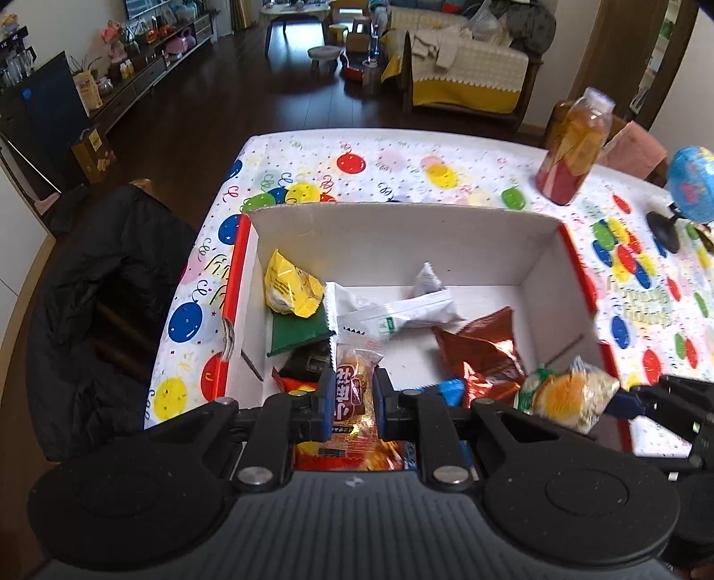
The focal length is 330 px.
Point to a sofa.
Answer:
(469, 67)

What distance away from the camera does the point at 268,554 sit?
4.0 cm

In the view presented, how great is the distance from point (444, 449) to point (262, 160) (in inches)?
18.23

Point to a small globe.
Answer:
(692, 188)

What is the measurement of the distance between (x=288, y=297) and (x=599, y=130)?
43.7 centimetres

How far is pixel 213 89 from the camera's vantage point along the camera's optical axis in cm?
207.7

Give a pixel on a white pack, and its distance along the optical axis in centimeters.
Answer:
(402, 312), 25.5 centimeters

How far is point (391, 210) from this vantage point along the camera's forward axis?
25.3 cm

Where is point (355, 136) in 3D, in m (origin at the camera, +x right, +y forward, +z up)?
(0.003, 0.477, 0.251)

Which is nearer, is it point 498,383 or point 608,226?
point 498,383

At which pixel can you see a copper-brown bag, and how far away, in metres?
(482, 353), 0.259 metres

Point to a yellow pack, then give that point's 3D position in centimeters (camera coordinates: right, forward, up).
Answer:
[290, 290], at (-5.1, 27.0, 0.6)

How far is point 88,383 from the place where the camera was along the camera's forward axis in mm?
274

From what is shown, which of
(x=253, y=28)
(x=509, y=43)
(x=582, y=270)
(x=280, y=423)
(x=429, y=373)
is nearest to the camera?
(x=280, y=423)

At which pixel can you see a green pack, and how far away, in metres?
(299, 330), 0.259 metres

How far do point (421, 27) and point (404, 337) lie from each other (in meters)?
2.432

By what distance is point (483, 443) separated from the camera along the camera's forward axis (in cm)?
7.7

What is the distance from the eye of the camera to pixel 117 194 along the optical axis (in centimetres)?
38.5

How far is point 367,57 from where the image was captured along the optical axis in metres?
2.143

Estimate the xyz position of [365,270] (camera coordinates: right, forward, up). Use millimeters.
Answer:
(11, 312, 26)

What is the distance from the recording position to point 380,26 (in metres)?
2.086

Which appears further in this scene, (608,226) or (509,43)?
(509,43)

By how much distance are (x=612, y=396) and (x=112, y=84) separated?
2964 millimetres
